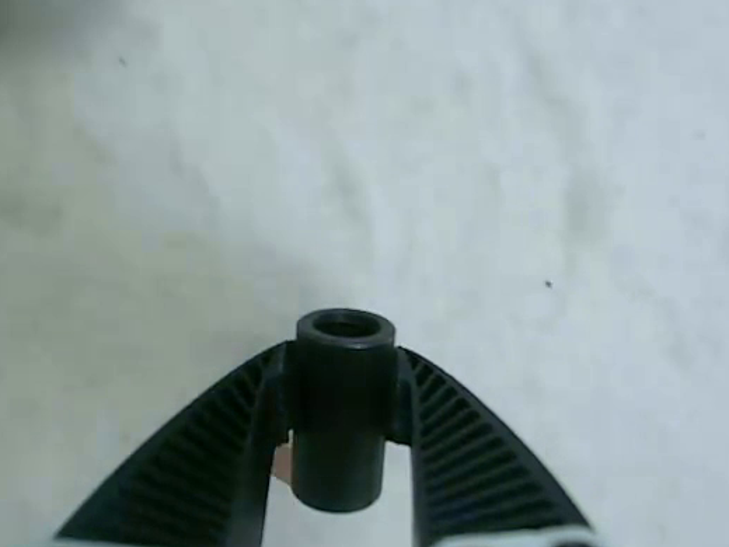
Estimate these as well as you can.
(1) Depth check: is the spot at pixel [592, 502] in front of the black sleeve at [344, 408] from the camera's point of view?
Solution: No.
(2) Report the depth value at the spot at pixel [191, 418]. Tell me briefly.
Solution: That's 10.5 cm.
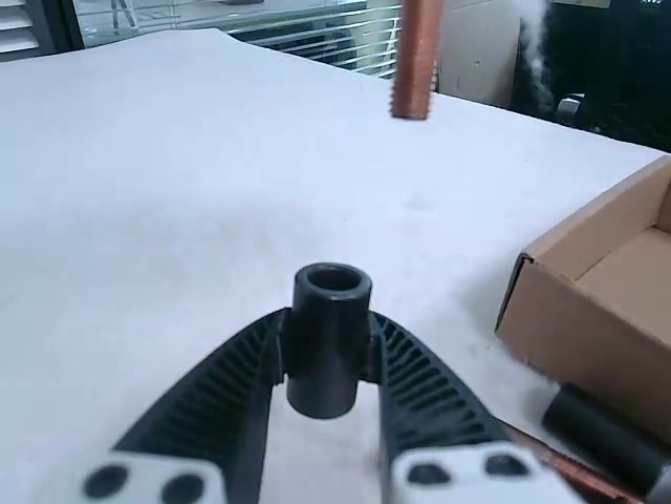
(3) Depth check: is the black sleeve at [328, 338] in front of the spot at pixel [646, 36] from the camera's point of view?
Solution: Yes.
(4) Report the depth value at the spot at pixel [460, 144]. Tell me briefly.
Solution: That's 39.8 cm.
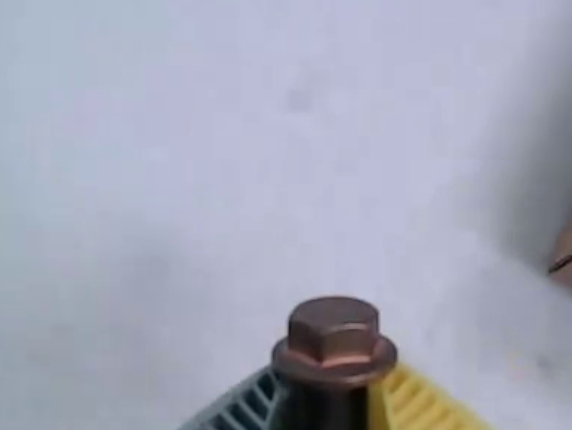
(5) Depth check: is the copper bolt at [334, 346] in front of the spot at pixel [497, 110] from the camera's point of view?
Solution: Yes.
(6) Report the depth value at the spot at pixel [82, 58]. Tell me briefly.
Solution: That's 23.6 cm.
